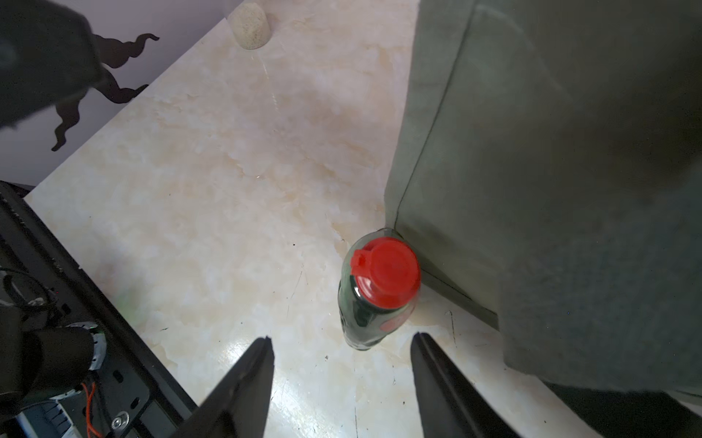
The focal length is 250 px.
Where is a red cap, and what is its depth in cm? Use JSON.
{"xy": [386, 262], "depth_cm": 10.2}
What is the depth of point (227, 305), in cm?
29.9
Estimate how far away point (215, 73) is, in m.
0.424
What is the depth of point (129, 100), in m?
0.466
